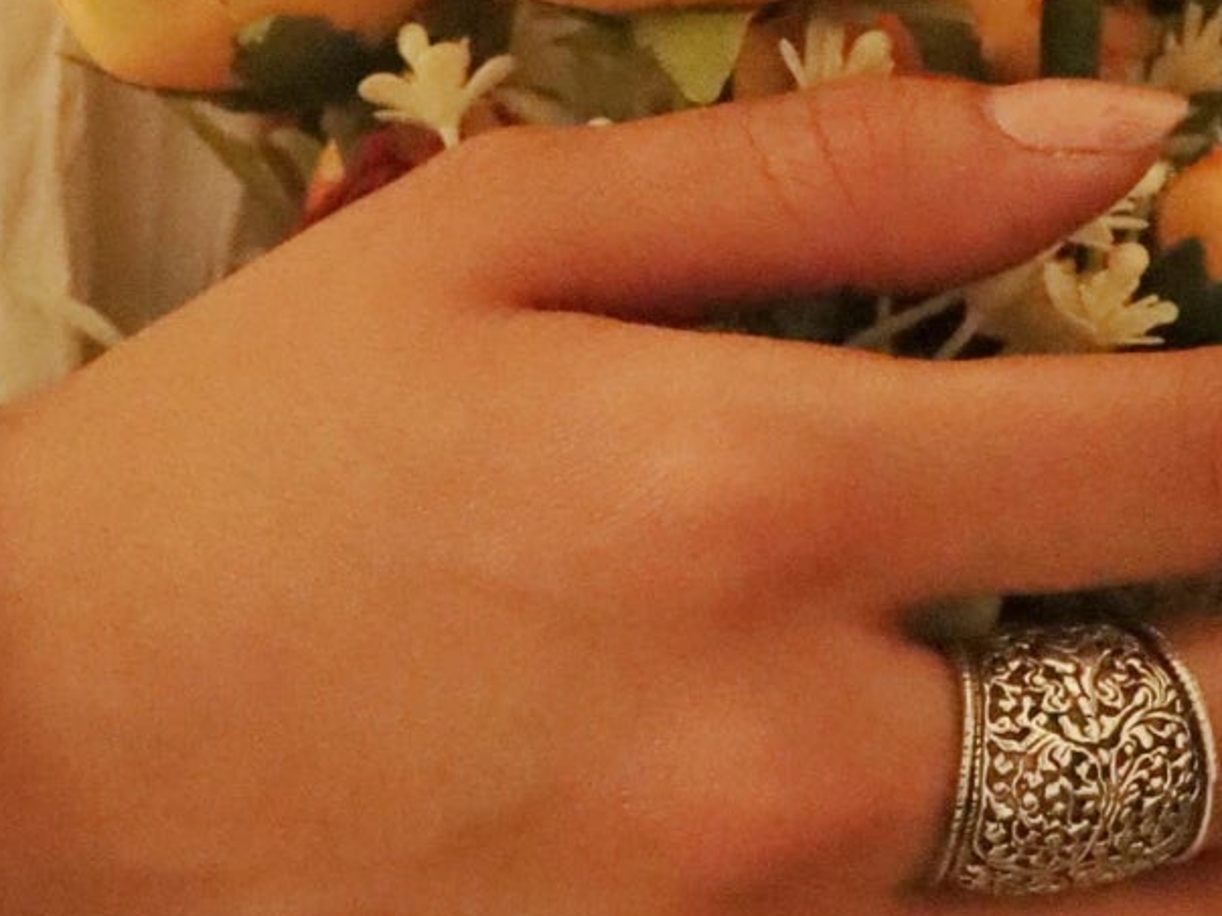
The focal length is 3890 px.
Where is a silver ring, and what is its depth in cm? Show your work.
Pixel: (1077, 760)
Edge pixels: (979, 898), (1162, 637)
Size in the image = sqrt((1162 - 979)^2 + (898 - 637)^2) = 319 px
Physical size: about 2.7 cm
Depth = focal length * physical size / size in the image = 3890 * 2.7 / 319 = 32.9 cm
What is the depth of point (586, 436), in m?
0.325
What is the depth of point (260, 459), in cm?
33.7
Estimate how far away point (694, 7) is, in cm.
32.2
